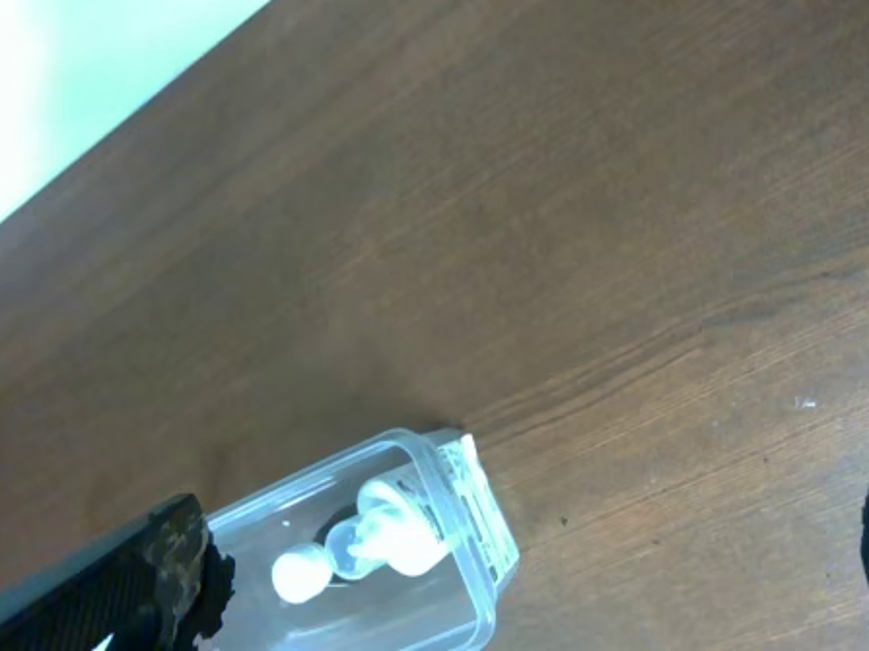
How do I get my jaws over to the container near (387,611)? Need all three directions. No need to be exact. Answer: Shift 9 cm left, 34 cm down and 26 cm forward.
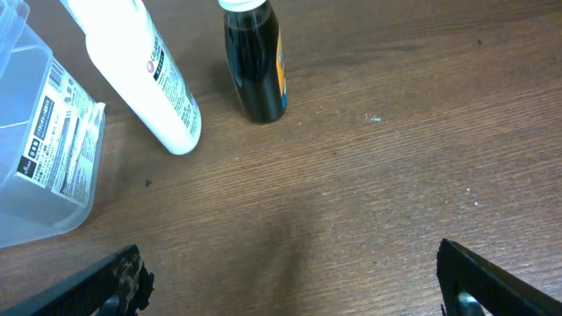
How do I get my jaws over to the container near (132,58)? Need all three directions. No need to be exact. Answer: Shift 8 cm left, 6 cm up and 8 cm forward.
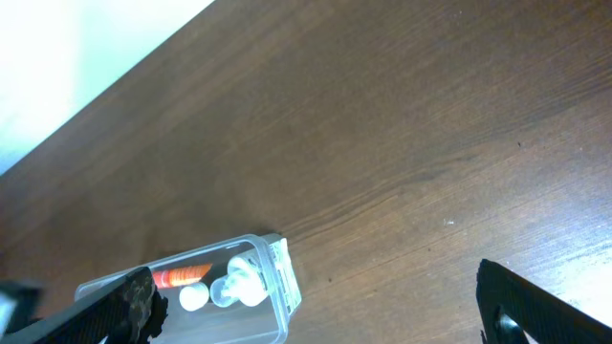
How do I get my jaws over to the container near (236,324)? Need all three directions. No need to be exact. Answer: Shift 11 cm left, 35 cm down and 26 cm forward.
